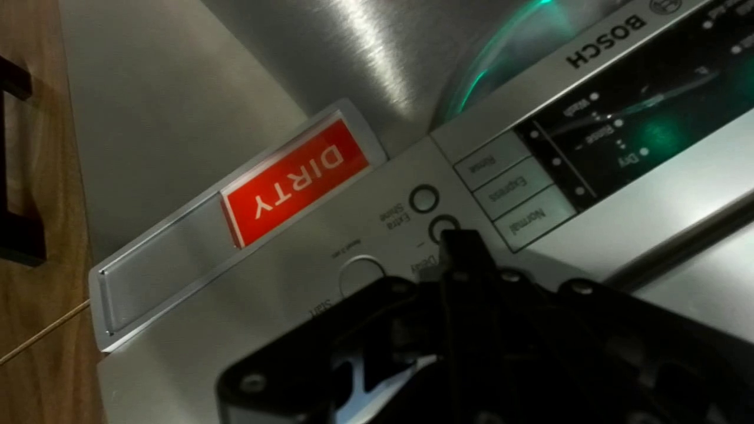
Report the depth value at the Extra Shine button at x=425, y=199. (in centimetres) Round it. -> I'd say 19 cm.
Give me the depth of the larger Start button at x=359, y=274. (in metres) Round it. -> The camera is 0.19 m from the larger Start button at x=359, y=274.
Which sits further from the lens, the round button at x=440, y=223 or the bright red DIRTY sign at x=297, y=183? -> I think the bright red DIRTY sign.
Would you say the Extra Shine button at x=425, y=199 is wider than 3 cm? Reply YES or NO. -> NO
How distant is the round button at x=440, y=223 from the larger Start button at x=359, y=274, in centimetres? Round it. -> It's about 4 cm.
